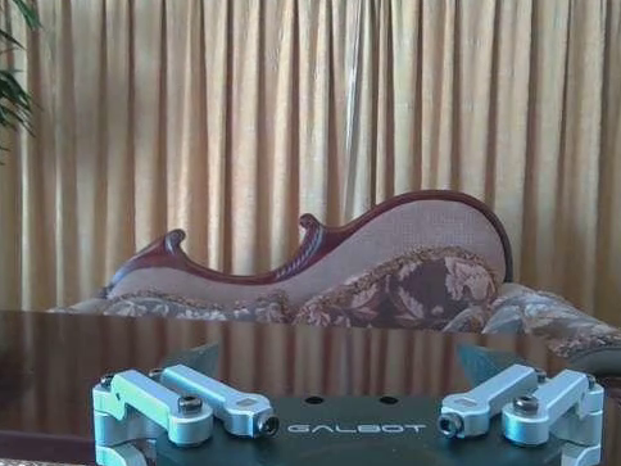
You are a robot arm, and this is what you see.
### Which of the two, the surface at <246, 302> or the surface at <520, 109>, is further from the camera? Answer in JSON.
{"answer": "surface at <520, 109>"}

### How far away does the surface at <427, 85> sit from the point where this was shot, in metres? Answer in JSON.
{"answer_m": 2.52}

### Verify: the surface at <440, 22> has smaller depth from the camera than the surface at <341, 321>. Answer in JSON.
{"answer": false}

### Not the pixel distance, the real one: how far is the surface at <246, 302> from the surface at <520, 109>, in metres? Answer in JSON.
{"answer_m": 1.64}

### With the surface at <311, 334> as zero, what's the depth of the surface at <103, 5>, in metres? Answer in JSON.
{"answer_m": 1.82}

